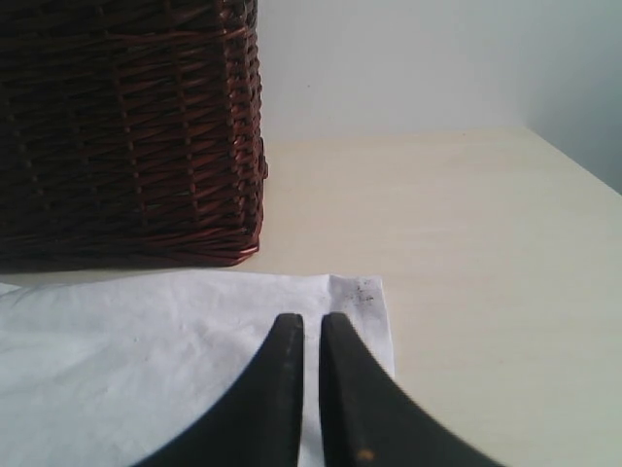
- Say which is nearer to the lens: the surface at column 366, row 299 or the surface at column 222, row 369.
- The surface at column 222, row 369
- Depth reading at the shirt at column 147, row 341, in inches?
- 14.5 inches
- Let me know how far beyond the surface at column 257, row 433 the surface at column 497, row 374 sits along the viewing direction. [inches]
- 10.7 inches
